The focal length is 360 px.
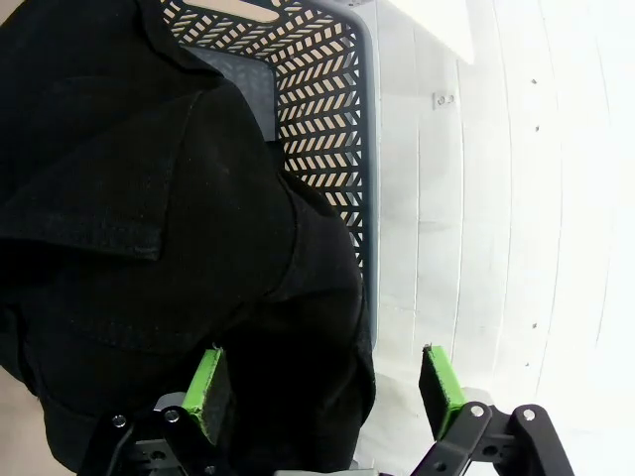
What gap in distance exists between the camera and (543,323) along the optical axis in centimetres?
110.8

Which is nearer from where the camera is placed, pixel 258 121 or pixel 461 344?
pixel 258 121

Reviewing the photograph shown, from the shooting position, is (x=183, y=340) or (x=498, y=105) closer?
(x=183, y=340)

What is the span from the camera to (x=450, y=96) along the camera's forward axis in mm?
1305

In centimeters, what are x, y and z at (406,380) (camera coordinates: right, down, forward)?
(40.3, 62.8, 149.2)

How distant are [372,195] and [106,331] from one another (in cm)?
22.8

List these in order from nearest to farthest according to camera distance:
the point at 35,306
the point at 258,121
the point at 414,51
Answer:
the point at 35,306, the point at 258,121, the point at 414,51

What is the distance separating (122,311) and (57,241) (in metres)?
0.03

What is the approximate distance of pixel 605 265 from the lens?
0.93 metres

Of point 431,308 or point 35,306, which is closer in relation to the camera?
point 35,306

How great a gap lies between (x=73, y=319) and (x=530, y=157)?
135.5 centimetres

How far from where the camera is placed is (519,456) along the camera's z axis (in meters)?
0.08

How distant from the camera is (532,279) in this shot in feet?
3.73

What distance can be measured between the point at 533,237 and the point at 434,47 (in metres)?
0.88

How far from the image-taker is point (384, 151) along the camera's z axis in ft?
5.16

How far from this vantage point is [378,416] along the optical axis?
1.61m

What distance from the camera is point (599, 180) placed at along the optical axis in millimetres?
929

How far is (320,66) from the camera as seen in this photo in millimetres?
311

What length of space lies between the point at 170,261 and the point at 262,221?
3.9cm

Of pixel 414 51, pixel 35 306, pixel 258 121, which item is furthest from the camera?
pixel 414 51

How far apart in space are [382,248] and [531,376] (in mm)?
865

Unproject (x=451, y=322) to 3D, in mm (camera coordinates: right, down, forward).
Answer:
(560, 341, 1386)

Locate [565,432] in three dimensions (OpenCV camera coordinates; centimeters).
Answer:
(97.4, 75.5, 101.2)
